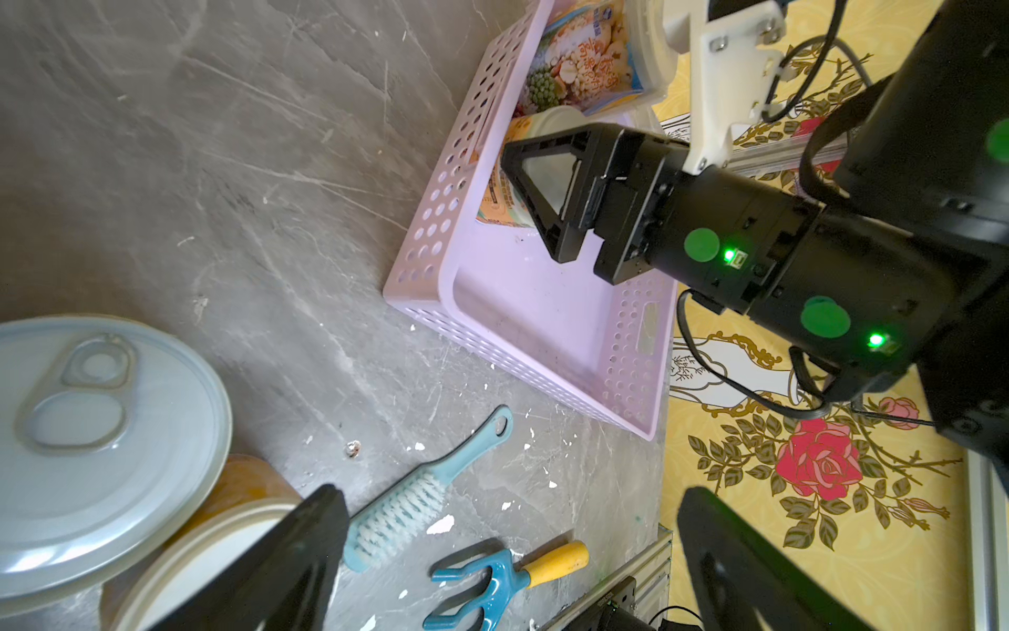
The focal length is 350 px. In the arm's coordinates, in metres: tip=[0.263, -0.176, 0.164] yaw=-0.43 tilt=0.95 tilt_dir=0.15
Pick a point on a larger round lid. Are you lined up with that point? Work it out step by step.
Larger round lid: pixel (113, 404)
Going straight down, the gripper lands at: (294, 402)
Offset right in the picture: about -0.070 m
Offset up in the picture: about 0.023 m
Picture right, in the arm's axes = (cos(yaw), sin(yaw)) = (cos(-0.43), sin(-0.43)) = (0.909, -0.417)
Picture up, in the arm's axes = (-sin(yaw), cos(yaw)) = (0.417, 0.909)
Move = offset right * picture right + offset up * picture up = -0.070 * (0.909, -0.417) + 0.023 * (0.417, 0.909) = (-0.054, 0.050) m
Goal = tip + move = (0.263, -0.176) + (-0.054, 0.050) = (0.209, -0.126) m
Length of the move = sqrt((-0.054)^2 + 0.050^2) = 0.074 m
Lined up (within 0.02 m)? 0.074 >= 0.02, so no
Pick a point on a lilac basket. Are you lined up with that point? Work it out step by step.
Lilac basket: pixel (576, 334)
Going straight down, the gripper lands at: (294, 402)
Offset right in the picture: about 0.302 m
Offset up in the picture: about 0.018 m
Picture right, in the arm's axes = (cos(yaw), sin(yaw)) = (cos(-0.43), sin(-0.43)) = (0.909, -0.417)
Picture up, in the arm's axes = (-sin(yaw), cos(yaw)) = (0.417, 0.909)
Move = offset right * picture right + offset up * picture up = 0.302 * (0.909, -0.417) + 0.018 * (0.417, 0.909) = (0.282, -0.110) m
Goal = tip + move = (0.263, -0.176) + (0.282, -0.110) = (0.545, -0.286) m
Length of the move = sqrt(0.282^2 + (-0.110)^2) = 0.303 m
Lined up (within 0.02 m)? 0.303 >= 0.02, so no
